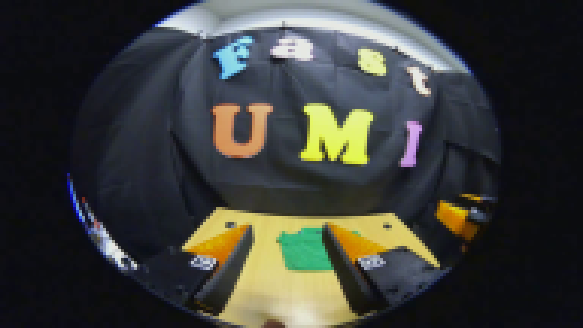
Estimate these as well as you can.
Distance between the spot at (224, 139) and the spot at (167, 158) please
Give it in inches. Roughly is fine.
around 14 inches
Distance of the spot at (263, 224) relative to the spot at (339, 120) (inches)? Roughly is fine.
around 26 inches
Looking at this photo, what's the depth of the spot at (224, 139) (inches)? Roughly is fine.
around 26 inches
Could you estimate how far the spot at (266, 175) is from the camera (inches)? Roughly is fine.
around 27 inches
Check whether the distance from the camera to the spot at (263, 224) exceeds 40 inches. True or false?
false
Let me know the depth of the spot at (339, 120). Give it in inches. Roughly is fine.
around 25 inches
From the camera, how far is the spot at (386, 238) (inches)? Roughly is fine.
around 20 inches
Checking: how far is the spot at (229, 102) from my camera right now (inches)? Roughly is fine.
around 25 inches
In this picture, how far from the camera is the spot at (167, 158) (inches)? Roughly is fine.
around 22 inches
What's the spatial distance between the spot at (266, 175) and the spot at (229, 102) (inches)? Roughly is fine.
around 18 inches
